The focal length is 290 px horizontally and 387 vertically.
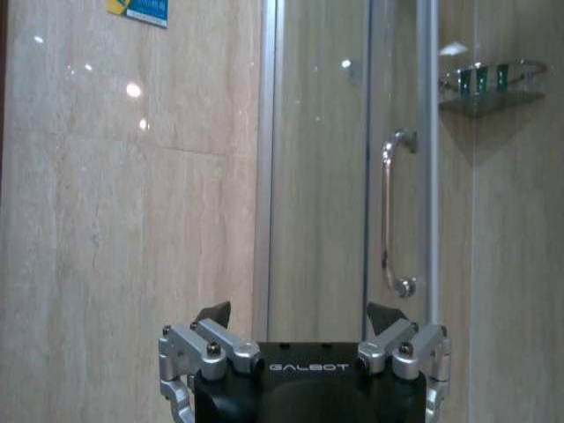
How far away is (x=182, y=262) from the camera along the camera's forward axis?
2.148ft

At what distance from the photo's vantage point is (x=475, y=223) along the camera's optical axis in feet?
3.434

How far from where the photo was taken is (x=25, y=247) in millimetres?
540

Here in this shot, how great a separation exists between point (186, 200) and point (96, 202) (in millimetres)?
176

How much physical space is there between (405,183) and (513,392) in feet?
3.010

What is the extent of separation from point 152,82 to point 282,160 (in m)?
0.327

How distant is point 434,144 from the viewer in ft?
1.117

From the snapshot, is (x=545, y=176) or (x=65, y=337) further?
(x=545, y=176)

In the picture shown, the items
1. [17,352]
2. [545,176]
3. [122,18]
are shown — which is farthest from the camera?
[545,176]

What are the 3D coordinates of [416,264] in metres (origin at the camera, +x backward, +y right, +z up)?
(-0.353, 0.167, -0.046)

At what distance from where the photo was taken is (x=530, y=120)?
2.981 feet

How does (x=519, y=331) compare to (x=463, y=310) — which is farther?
(x=463, y=310)

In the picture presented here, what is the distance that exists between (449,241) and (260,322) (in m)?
0.760

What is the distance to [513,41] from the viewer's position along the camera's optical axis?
0.963 meters

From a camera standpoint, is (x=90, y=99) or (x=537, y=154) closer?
(x=90, y=99)

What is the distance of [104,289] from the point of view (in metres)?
0.591

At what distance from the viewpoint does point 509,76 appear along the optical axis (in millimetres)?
931

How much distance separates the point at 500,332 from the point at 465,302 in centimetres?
13.0

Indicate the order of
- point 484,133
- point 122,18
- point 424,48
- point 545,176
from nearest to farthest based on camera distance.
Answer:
point 424,48 → point 122,18 → point 545,176 → point 484,133

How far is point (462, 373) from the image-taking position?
3.431 ft

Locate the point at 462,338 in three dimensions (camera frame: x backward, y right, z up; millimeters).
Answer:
(-1057, 675, -346)

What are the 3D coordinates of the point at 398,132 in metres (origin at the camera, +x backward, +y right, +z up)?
(-0.367, 0.151, 0.081)

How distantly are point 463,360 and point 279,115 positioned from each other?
963 millimetres
